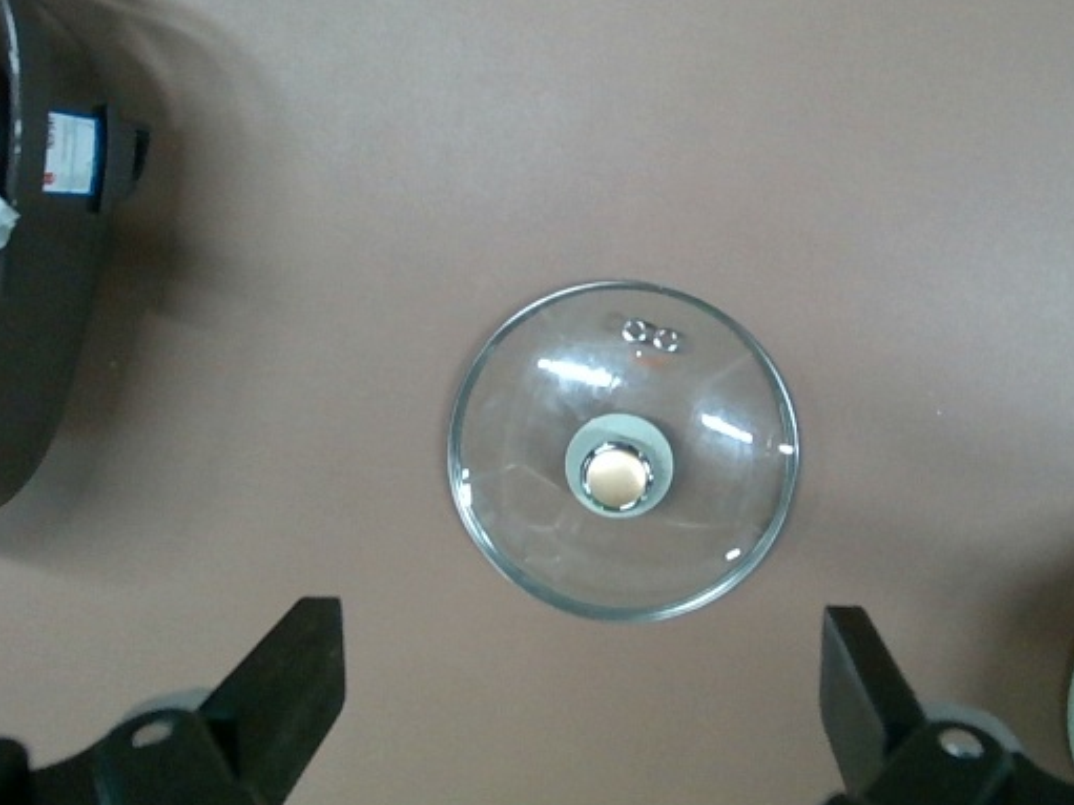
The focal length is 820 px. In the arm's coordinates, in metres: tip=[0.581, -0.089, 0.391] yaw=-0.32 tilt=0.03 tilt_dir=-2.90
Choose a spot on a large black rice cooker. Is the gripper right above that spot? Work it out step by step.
Large black rice cooker: at (19, 312)
Spot straight below the gripper: (634, 373)
Gap right in the picture ≈ -0.337 m
Gap up in the picture ≈ 0.055 m
Picture right, in the arm's axes = (cos(yaw), sin(yaw)) = (cos(-0.32), sin(-0.32)) = (0.949, -0.315)
Picture up, in the arm's axes = (-sin(yaw), cos(yaw)) = (0.315, 0.949)
Move = gap right · picture right + gap up · picture up = -0.337 · (0.949, -0.315) + 0.055 · (0.315, 0.949) = (-0.302, 0.158) m
Goal = tip + move = (0.581, -0.089) + (-0.302, 0.158) = (0.279, 0.069) m
Length of the move = √((-0.302)² + 0.158²) = 0.341 m
Lined up (within 0.02 m)? 0.341 ≥ 0.02, so no
